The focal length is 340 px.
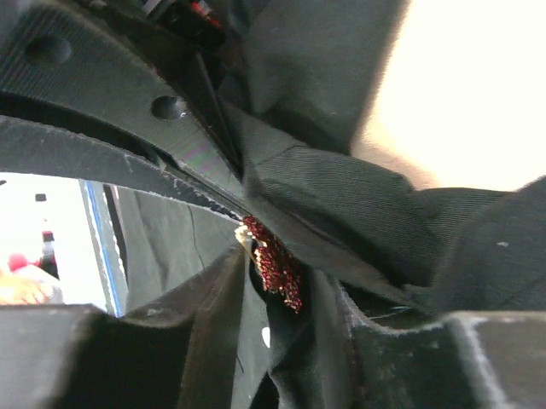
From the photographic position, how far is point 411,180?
0.112m

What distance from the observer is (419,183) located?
0.360 feet

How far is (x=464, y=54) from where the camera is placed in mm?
95

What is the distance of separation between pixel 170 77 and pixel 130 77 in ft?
0.138

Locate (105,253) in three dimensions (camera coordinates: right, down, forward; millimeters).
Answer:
(-242, 61, 462)

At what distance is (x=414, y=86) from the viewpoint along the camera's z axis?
0.350ft

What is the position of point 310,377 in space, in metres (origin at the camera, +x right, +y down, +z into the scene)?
(0.014, 0.074, 0.147)

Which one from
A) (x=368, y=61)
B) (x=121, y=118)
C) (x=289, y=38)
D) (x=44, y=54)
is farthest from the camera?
(x=289, y=38)

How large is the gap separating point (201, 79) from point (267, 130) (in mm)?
33

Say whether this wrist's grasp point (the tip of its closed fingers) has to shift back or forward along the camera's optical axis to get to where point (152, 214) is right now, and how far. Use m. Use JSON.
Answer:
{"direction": "forward", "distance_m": 0.150}

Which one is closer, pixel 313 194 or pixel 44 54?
pixel 44 54

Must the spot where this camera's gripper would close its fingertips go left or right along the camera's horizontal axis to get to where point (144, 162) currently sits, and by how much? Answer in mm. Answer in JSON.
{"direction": "left", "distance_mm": 42}

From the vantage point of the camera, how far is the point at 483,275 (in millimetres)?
89

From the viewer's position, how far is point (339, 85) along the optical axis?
127 mm

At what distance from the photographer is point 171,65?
0.383ft

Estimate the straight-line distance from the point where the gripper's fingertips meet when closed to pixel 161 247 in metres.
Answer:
0.178

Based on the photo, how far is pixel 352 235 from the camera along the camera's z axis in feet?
0.389

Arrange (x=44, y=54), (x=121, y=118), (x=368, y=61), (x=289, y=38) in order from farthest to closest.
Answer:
(x=289, y=38)
(x=368, y=61)
(x=121, y=118)
(x=44, y=54)

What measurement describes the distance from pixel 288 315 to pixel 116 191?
0.333 meters

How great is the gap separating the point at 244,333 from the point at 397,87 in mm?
165

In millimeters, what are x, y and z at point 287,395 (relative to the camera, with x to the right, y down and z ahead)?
(4, 83, 148)

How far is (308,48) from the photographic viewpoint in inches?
5.38

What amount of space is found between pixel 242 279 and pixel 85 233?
19.46 inches

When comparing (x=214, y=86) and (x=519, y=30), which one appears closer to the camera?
(x=519, y=30)

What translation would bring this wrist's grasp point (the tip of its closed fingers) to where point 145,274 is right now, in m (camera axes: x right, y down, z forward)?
(-0.132, 0.047, 0.183)

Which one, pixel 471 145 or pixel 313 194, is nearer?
pixel 471 145

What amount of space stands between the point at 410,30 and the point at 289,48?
0.183 feet
